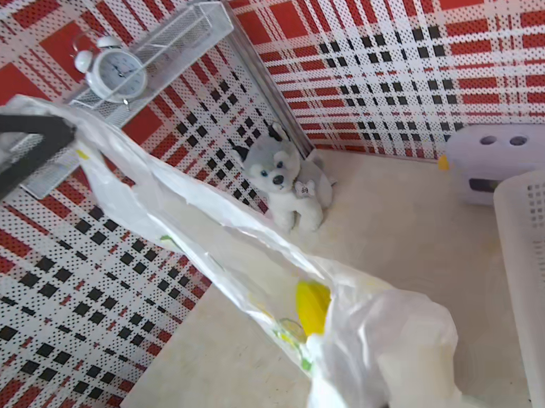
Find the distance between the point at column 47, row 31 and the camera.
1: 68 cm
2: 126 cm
1: 68 cm
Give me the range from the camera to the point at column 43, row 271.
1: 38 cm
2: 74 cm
2: 74 cm
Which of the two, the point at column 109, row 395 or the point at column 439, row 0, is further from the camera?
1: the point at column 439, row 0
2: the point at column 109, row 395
2: the point at column 109, row 395
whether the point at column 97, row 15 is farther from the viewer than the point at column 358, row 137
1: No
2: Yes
1: No
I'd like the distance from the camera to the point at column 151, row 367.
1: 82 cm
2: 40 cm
1: 82 cm
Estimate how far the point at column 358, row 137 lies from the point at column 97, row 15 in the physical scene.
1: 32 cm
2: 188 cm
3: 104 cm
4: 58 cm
4: 58 cm
